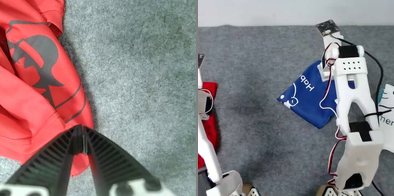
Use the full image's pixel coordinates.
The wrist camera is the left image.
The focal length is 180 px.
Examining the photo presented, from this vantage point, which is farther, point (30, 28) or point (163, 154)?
point (163, 154)

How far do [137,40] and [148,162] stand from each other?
0.159 m

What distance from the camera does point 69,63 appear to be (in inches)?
7.84

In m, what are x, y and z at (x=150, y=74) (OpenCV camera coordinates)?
(0.063, -0.028, 0.223)

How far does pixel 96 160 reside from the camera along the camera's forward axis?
0.092 metres

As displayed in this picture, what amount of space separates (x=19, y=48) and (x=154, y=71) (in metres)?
0.153

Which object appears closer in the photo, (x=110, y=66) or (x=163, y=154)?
(x=110, y=66)

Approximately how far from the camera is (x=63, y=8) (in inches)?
7.73

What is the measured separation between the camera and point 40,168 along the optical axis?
8.4 centimetres

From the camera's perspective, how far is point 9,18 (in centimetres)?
17.7

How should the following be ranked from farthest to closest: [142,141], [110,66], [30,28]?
[142,141] → [110,66] → [30,28]

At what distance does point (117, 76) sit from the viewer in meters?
0.224

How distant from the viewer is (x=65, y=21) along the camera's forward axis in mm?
208

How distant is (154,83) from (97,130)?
0.093 m

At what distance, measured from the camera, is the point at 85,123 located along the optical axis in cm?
21.5

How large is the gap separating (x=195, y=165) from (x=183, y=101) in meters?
0.092

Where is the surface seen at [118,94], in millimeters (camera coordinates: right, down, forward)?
(26, -4, 229)
